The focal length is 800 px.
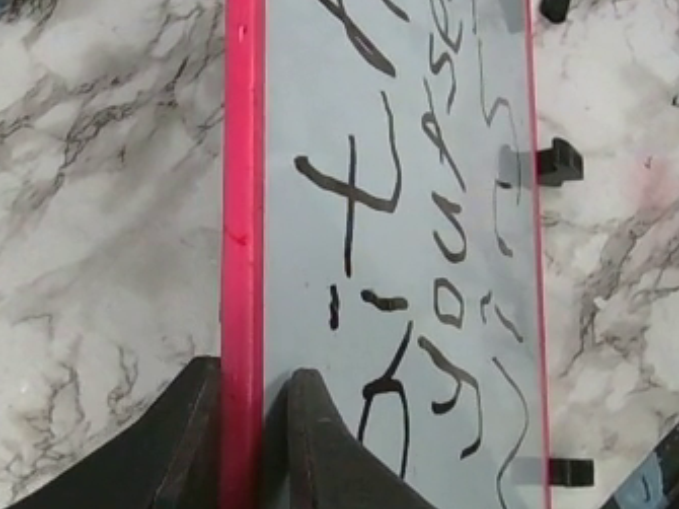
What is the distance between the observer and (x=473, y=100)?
0.297 m

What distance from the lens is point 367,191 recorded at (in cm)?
19.2

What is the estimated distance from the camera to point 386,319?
0.643ft

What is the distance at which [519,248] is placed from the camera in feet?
1.166

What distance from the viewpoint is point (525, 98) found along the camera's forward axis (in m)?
0.395

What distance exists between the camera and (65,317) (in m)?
0.355

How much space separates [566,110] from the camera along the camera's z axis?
434 millimetres

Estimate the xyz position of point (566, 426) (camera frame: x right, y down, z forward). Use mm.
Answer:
(113, 86, 402)

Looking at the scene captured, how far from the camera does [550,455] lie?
0.397m

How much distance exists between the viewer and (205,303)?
0.371 m

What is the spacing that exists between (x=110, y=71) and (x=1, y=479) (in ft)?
0.643

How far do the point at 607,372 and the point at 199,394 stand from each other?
33.4 centimetres

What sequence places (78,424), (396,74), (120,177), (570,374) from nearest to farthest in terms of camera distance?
1. (396,74)
2. (78,424)
3. (120,177)
4. (570,374)

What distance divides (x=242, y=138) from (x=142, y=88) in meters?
0.256

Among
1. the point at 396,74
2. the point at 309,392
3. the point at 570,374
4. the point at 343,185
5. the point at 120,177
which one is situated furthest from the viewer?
the point at 570,374

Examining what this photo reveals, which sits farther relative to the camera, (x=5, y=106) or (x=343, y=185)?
(x=5, y=106)

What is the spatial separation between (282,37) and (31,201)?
0.241 m

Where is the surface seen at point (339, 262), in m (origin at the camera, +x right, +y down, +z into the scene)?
(0.000, 0.002, 0.173)

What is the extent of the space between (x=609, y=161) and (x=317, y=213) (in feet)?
1.014

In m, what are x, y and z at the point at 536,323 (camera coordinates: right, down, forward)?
(0.091, 0.032, 0.374)

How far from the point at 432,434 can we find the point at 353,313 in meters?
0.063

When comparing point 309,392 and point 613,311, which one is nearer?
point 309,392

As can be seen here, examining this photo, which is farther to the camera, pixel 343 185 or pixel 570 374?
pixel 570 374
